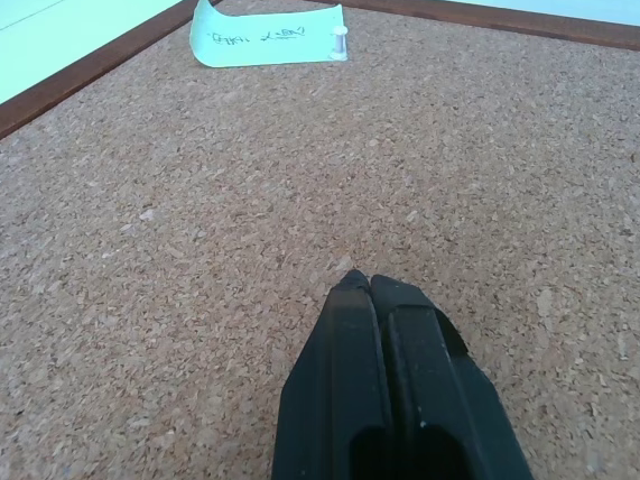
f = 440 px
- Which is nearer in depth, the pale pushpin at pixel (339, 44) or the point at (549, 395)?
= point at (549, 395)
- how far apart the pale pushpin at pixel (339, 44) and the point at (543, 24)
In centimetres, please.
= 9.3
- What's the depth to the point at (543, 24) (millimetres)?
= 197
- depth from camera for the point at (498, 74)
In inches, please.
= 6.9
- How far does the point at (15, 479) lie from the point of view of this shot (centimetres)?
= 8.7
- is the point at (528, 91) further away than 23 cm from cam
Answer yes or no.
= no
